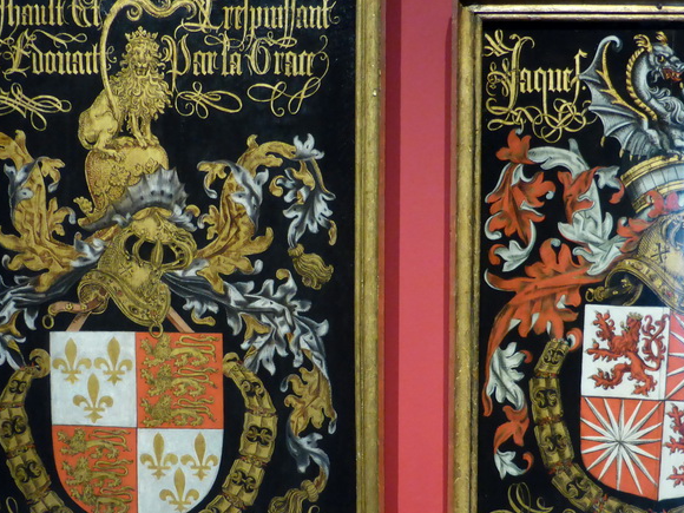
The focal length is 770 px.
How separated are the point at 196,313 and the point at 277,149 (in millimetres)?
321

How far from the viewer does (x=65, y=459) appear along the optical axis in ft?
4.61

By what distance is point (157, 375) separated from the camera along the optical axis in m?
1.39

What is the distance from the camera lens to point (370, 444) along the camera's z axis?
4.37ft

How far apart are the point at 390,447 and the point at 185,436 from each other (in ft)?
1.20

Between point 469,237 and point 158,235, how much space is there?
544 millimetres

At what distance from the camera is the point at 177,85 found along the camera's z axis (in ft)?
4.58

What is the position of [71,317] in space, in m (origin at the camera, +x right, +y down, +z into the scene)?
(-0.47, 0.11, 1.41)

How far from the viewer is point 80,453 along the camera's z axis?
55.1 inches

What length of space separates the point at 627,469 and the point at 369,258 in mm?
600

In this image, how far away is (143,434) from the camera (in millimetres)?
1388

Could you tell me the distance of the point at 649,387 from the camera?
4.30ft

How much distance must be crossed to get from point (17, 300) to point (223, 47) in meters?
0.57

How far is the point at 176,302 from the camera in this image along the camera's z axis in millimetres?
1385

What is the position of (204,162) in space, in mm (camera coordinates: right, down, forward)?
(-235, -161, 1386)

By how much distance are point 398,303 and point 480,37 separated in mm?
483

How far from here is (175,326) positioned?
139 centimetres

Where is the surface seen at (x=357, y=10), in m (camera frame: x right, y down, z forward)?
(0.03, -0.42, 1.35)
